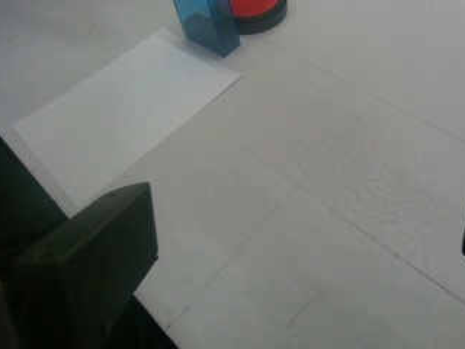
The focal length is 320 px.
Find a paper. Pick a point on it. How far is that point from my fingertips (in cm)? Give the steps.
Where the fingertips would meet: pixel (304, 192), depth ≈ 11.2 cm
Paper: pixel (103, 124), depth ≈ 23.7 cm
Ahead = object depth - fingertip depth = 23.7 - 11.2 = 12.5 cm
Right of the fingertips ≈ -14.1 cm
Down from the fingertips ≈ -4.4 cm
Distance = √(ahead² + right² + down²) = √(12.5² + (-14.1)² + (-4.4)²) = 19.3 cm
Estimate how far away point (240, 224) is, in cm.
18.8
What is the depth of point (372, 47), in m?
0.26
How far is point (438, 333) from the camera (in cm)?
15.1
